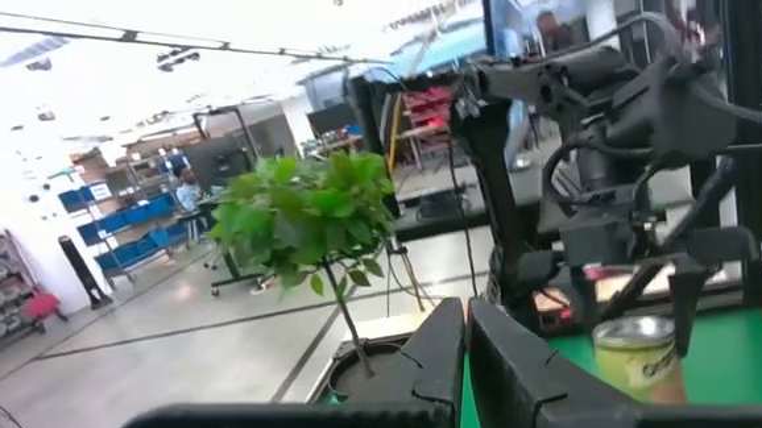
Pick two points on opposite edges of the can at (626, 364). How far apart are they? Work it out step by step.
Physical span ≈ 6.2 cm
Edges: (598, 369), (676, 356)
Span in pixels = √((676 − 598)² + (369 − 356)²) = 79 px
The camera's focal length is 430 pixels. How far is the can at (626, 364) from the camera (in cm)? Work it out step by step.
Distance from the camera = focal length × physical span ÷ span in pixels = 430 × 6.2 ÷ 79 = 33.7 cm
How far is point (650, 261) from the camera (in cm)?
36.3
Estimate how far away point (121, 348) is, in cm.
385.5
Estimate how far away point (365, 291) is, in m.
3.512
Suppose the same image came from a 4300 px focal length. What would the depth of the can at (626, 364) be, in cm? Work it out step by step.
Distance from the camera = focal length × physical span ÷ span in pixels = 4300 × 6.2 ÷ 79 = 337.5 cm
